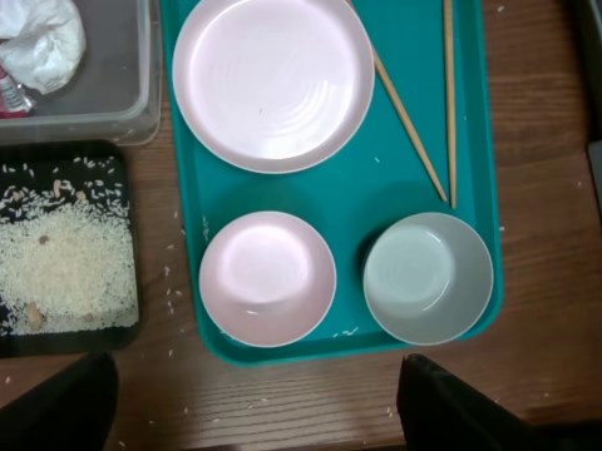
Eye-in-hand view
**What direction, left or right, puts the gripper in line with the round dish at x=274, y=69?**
right

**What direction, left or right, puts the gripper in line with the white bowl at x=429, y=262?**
right

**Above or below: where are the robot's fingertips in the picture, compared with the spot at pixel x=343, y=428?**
above

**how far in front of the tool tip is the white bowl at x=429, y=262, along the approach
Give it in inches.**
11.0 in

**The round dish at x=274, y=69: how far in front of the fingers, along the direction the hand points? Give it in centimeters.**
34.6 cm

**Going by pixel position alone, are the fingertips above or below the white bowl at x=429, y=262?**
below

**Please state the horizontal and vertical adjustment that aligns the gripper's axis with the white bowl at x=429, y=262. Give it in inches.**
6.7 in to the right; 5.5 in down

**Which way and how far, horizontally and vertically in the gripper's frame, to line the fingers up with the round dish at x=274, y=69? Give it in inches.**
0.6 in to the right; 1.4 in up

